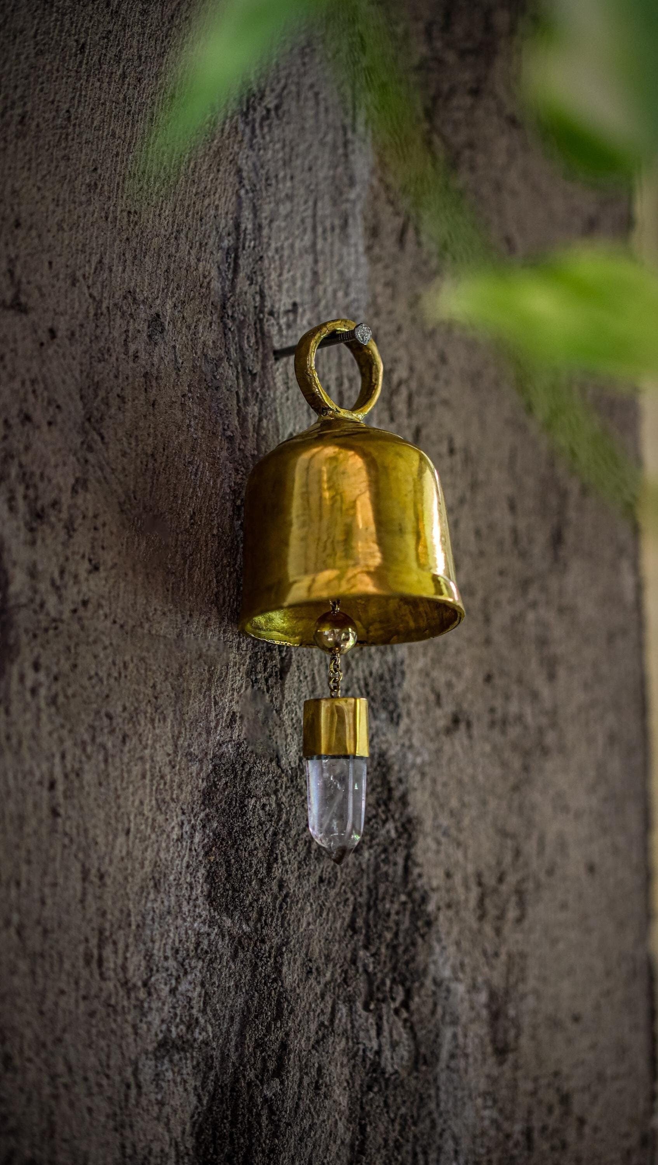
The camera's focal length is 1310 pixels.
farthest of the clear quartz crystal at (336,802) and point (265,330): point (265,330)
nearer item, point (384,212) vs the brass bell at (342,566): the brass bell at (342,566)
range to the bell rim at (349,602): 0.346 m
